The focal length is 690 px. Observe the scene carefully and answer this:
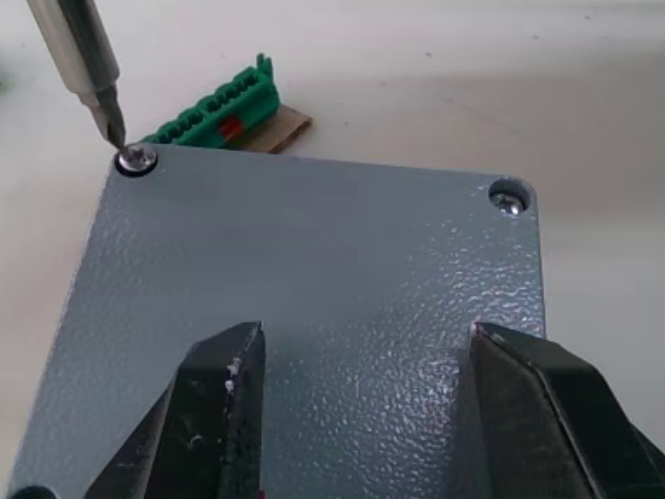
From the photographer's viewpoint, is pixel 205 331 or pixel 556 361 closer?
pixel 556 361

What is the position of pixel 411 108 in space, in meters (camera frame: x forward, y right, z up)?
(0.213, 0.024, 0.043)

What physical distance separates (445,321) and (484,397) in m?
0.01

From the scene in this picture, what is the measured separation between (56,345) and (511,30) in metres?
0.19

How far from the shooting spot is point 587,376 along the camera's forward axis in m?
0.08

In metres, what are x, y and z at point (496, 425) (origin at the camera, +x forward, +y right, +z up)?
(0.090, 0.022, -0.023)

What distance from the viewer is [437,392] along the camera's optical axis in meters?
0.10

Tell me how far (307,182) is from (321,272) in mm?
19

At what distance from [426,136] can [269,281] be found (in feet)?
0.37

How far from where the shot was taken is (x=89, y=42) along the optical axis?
10.8cm

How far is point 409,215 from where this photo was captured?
118 millimetres

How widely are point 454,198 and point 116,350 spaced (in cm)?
6.2

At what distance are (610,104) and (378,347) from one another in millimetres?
150

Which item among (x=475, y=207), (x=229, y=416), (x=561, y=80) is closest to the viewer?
(x=229, y=416)

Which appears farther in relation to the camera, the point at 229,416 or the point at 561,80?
the point at 561,80

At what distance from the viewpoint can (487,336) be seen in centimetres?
9.7

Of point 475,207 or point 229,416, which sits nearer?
point 229,416

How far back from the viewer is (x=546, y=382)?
0.249ft

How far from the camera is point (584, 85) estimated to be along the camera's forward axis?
0.724 ft

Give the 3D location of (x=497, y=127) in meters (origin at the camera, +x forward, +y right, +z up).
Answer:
(0.210, 0.050, 0.036)

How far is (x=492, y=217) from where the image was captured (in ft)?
0.39

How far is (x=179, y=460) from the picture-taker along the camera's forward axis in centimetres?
6.4

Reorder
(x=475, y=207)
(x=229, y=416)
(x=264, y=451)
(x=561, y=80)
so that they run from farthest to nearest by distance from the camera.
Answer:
(x=561, y=80) → (x=475, y=207) → (x=264, y=451) → (x=229, y=416)
